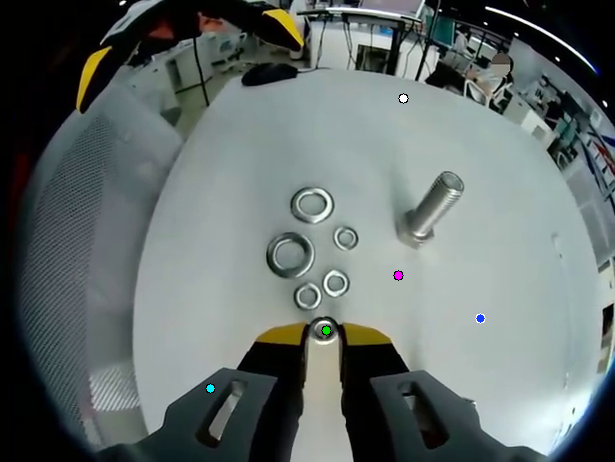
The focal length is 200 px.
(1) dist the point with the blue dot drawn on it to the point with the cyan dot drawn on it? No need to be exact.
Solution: 194 mm
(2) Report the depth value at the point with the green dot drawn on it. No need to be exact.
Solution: 124 mm
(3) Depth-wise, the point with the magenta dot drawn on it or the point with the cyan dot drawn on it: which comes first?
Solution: The point with the cyan dot drawn on it
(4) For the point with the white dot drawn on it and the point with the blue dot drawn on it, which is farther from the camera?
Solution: The point with the white dot drawn on it
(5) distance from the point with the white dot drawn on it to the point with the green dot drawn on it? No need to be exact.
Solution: 383 mm
